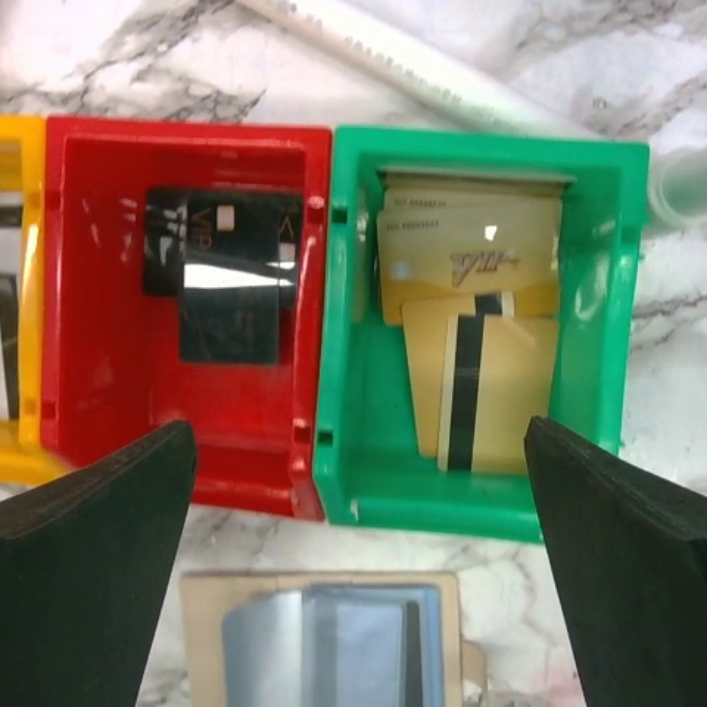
If I pad the canvas so the red tray near (115,376) ends up centred, which side needs no padding, right or left?
Answer: right
Would it be wrong to say the gripper is to the left of the gold card near (501,357) in the wrist camera image?
Answer: no
